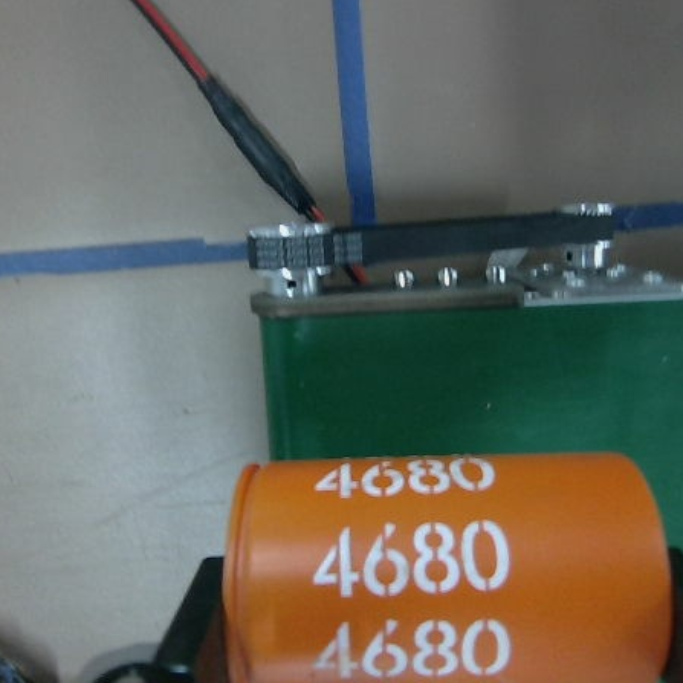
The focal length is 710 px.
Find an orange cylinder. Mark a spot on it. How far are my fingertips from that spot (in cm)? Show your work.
Where the fingertips would meet: at (436, 573), depth ~ 16.0 cm
Orange cylinder: at (508, 569), depth ~ 12.9 cm
Ahead = object depth - fingertip depth = 12.9 - 16.0 = -3.1 cm
Right of the fingertips ~ 1.1 cm
Down from the fingertips ~ -1.2 cm
Straight-line distance = sqrt(ahead**2 + right**2 + down**2) = sqrt((-3.1)**2 + 1.1**2 + (-1.2)**2) = 3.5 cm
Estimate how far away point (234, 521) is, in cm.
13.5
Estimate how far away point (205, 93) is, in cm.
26.2
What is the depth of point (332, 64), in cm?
26.5
